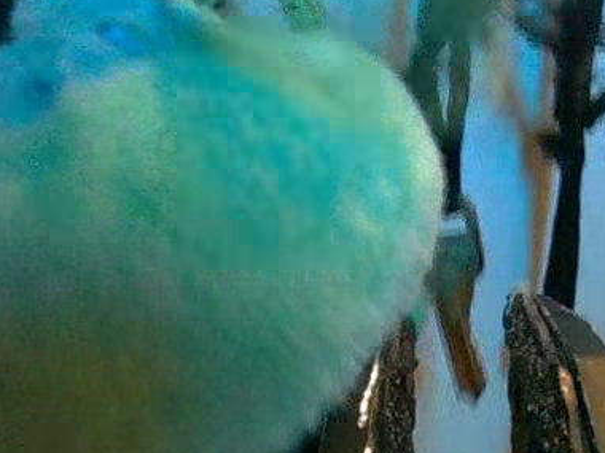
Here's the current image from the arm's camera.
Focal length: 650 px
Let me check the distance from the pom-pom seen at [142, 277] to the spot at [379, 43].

68 millimetres

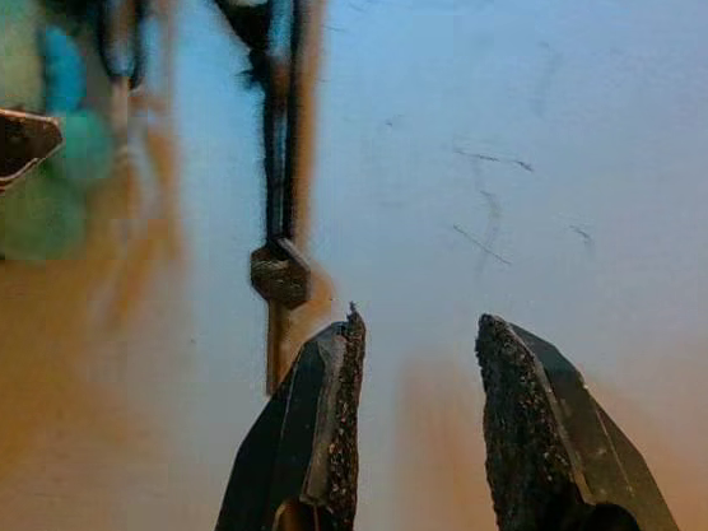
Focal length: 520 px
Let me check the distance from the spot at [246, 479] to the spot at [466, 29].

115 millimetres

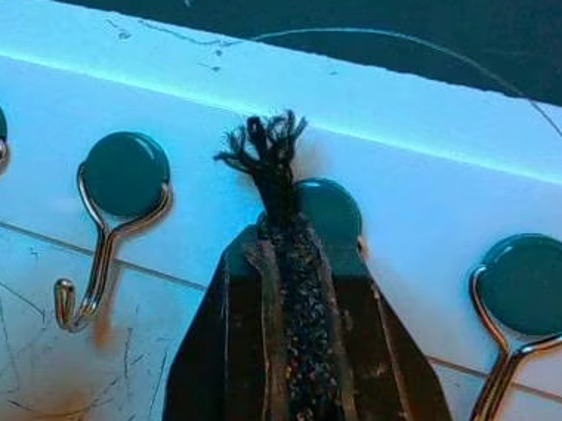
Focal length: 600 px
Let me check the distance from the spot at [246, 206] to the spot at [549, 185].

57 millimetres

